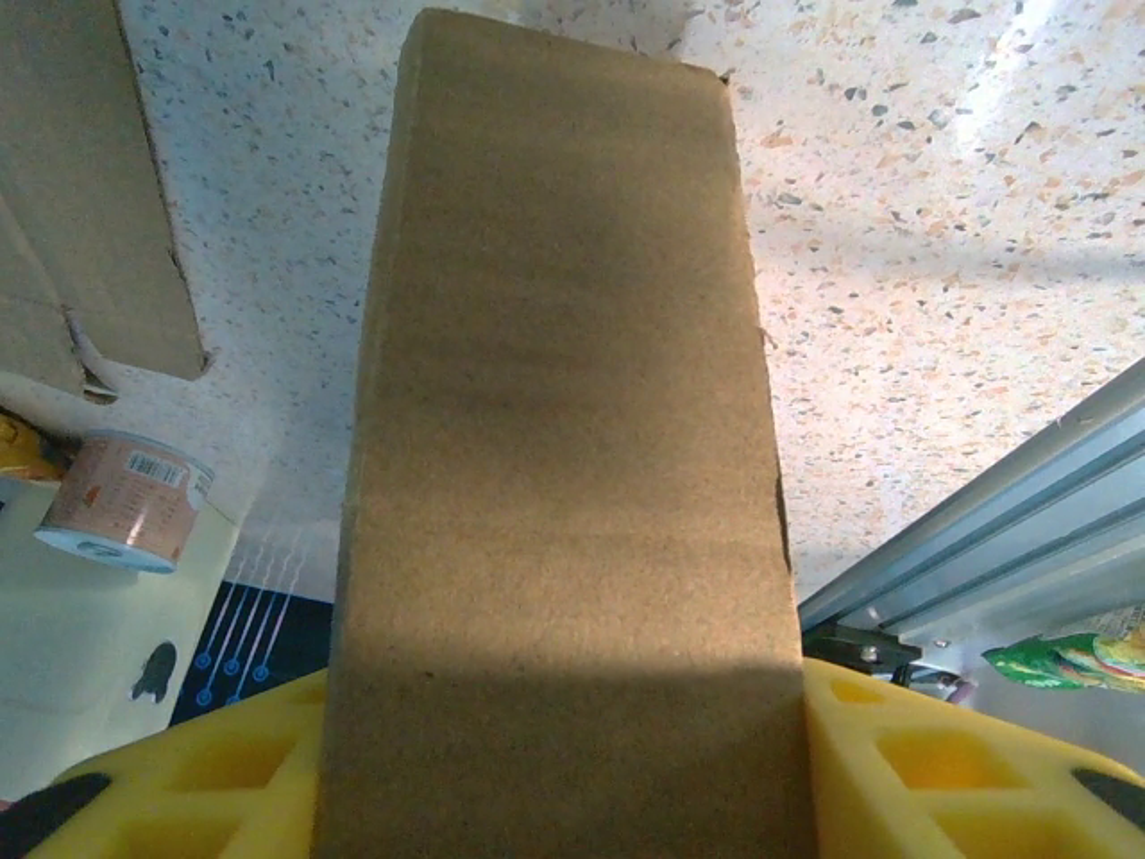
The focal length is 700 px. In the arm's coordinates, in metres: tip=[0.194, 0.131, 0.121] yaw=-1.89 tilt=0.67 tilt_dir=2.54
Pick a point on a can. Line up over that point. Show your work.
Can: pixel (118, 507)
Where the gripper would land: (701, 123)
Error right in the image ≈ -0.280 m
Error up in the image ≈ -0.259 m
Image right, in the arm's axes = (cos(yaw), sin(yaw)) = (cos(-1.89), sin(-1.89)) = (-0.314, -0.949)
Image up, in the arm's axes = (-sin(yaw), cos(yaw)) = (0.949, -0.314)
Move = error right × image right + error up × image up = -0.280 × (-0.314, -0.949) + (-0.259) × (0.949, -0.314) = (-0.158, 0.347) m
Goal = tip + move = (0.194, 0.131) + (-0.158, 0.347) = (0.036, 0.478) m
Distance to move = √((-0.158)² + 0.347²) = 0.381 m
Already lined up (within 0.02 m)? 0.381 ≥ 0.02, so no
